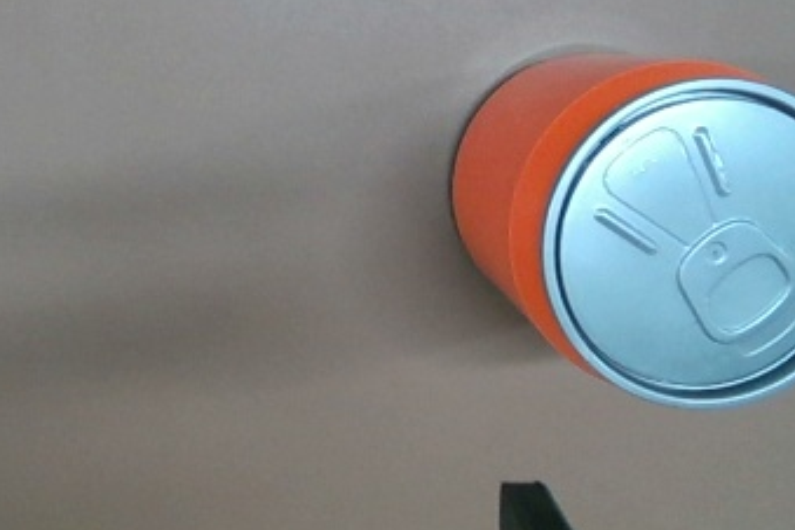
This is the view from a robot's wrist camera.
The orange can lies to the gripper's right.
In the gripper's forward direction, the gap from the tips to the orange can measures 0.27 metres.
